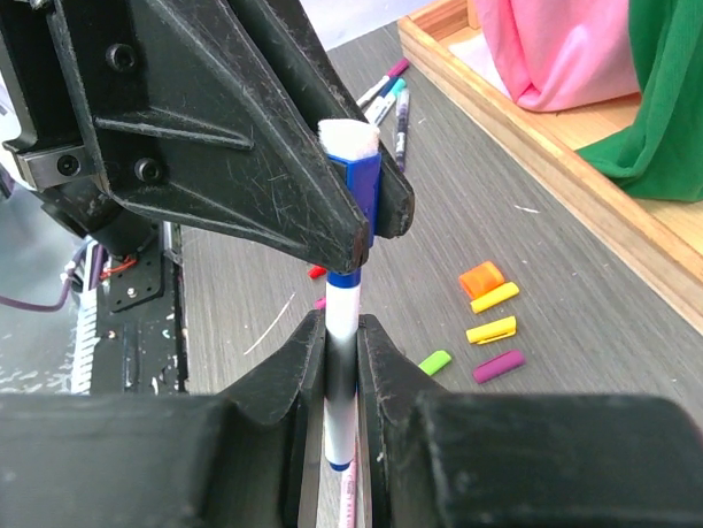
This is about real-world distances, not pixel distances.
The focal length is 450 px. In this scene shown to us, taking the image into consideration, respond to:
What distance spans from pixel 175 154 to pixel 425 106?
494 mm

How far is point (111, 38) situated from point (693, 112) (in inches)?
13.77

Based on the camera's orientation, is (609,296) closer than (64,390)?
Yes

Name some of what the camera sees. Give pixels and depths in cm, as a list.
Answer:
- blue pen cap [360, 181]: 10.1 cm

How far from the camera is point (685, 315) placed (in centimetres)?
34.4

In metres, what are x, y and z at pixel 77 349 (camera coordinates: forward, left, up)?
(0.506, 0.313, -0.097)

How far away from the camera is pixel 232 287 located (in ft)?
1.626

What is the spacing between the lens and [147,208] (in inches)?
4.96

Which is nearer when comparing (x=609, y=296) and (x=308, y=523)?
(x=308, y=523)

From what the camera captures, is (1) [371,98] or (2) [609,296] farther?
(1) [371,98]

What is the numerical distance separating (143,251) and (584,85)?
527 mm

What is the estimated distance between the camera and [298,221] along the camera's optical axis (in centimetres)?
10.6

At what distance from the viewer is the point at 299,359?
10.0cm

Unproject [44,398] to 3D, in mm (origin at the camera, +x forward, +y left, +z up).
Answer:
(34, 24, -10)

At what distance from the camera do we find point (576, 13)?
1.353 ft

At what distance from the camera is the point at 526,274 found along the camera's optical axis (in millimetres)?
405

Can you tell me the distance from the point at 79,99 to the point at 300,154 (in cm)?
6.5

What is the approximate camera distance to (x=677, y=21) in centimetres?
25.9
